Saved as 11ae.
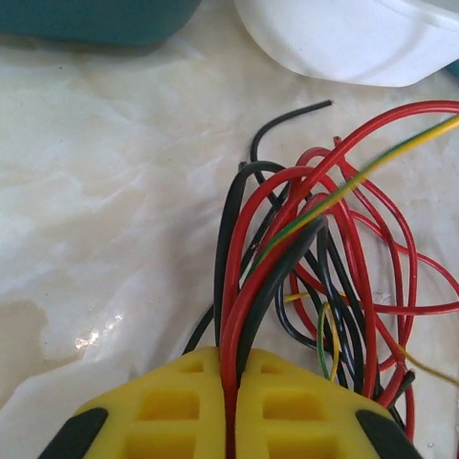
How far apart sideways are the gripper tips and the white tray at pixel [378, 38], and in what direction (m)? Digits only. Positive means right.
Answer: +0.064
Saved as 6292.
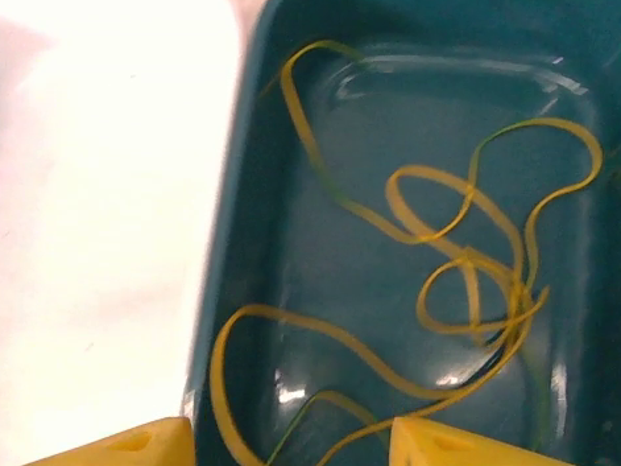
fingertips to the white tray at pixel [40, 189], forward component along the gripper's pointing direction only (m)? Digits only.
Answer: 0.193
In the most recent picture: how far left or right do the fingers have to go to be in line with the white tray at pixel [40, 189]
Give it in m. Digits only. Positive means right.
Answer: -0.132
